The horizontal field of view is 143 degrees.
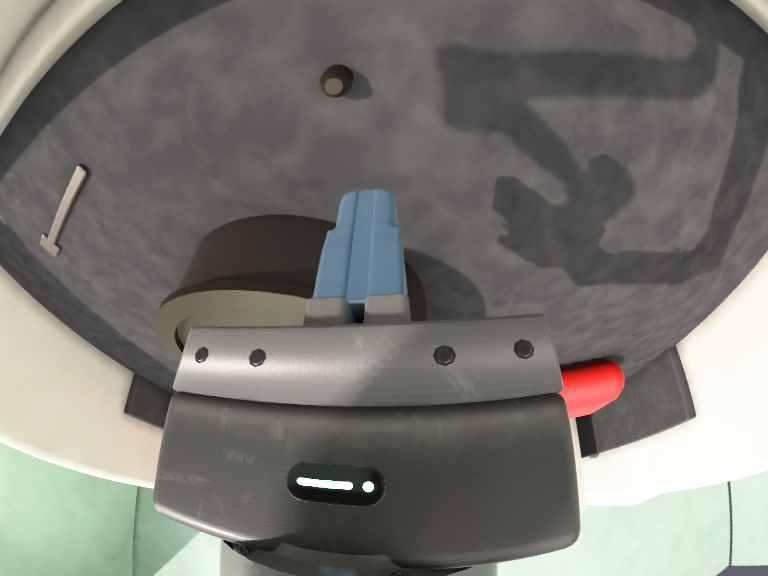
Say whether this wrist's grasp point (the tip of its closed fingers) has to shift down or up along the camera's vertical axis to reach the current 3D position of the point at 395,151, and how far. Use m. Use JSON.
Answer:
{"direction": "up", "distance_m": 0.084}

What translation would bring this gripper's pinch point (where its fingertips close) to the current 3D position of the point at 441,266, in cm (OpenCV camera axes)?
(7.0, 0.2, 21.9)

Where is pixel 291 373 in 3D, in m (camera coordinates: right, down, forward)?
(-0.021, 0.019, 0.064)

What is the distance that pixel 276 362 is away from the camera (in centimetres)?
6.6

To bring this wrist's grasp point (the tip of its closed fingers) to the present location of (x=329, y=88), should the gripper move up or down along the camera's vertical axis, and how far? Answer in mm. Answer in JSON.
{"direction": "up", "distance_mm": 103}

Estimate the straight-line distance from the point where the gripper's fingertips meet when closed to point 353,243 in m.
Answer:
0.035

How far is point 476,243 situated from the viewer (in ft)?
1.033

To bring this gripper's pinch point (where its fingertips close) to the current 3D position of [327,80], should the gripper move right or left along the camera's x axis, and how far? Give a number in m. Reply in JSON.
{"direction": "left", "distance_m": 0.032}

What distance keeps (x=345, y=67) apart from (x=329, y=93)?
0.080 feet

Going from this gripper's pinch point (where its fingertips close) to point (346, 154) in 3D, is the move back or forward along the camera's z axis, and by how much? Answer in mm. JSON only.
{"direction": "forward", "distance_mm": 105}

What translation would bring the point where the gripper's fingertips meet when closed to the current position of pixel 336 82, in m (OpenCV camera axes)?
(-0.026, -0.105, 0.037)

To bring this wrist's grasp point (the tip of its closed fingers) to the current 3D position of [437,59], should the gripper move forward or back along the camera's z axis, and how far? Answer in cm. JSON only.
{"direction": "forward", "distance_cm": 3.9}

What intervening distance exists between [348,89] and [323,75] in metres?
0.020

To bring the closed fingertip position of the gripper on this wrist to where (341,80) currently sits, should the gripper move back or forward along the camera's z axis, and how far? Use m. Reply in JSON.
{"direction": "forward", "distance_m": 0.036}

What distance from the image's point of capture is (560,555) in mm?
1660

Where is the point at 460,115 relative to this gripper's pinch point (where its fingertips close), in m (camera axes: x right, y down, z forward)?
(0.062, -0.104, 0.074)

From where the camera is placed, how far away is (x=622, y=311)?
0.427m

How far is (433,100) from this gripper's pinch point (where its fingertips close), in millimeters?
134

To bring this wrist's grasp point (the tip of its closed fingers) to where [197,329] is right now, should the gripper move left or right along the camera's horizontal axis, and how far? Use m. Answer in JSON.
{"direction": "left", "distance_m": 0.048}

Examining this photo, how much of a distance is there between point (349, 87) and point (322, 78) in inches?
0.76
